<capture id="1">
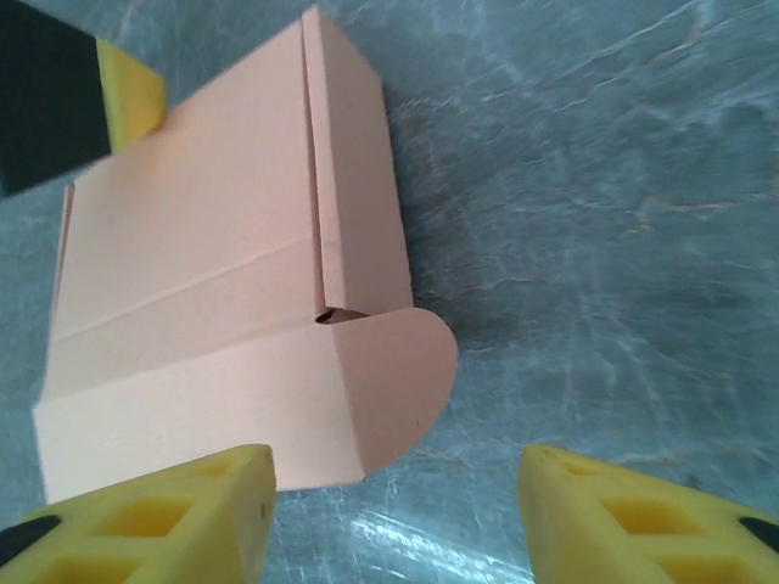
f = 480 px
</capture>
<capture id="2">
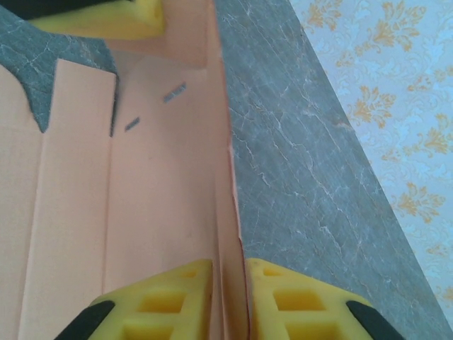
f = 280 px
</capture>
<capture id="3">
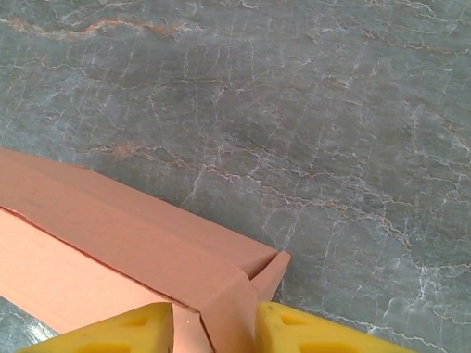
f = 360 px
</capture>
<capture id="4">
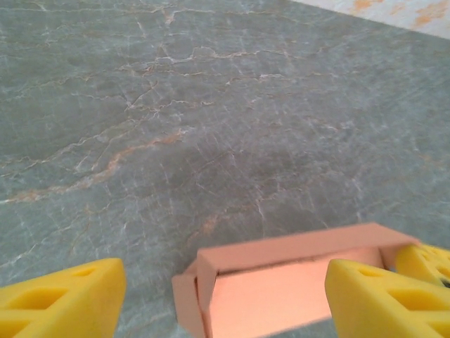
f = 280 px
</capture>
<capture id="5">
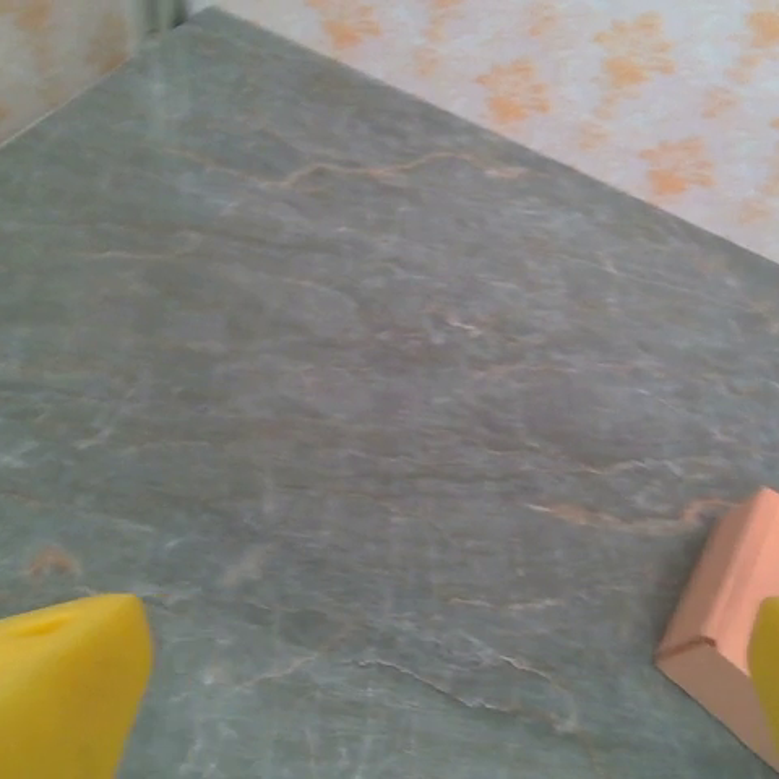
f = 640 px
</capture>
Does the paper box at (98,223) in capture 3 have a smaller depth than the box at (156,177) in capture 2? yes
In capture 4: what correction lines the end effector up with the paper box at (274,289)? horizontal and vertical right 0.033 metres, down 0.079 metres
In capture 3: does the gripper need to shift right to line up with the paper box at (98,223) no
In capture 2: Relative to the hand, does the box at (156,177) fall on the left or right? left
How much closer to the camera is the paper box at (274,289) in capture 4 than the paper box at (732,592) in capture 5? 0.105 metres
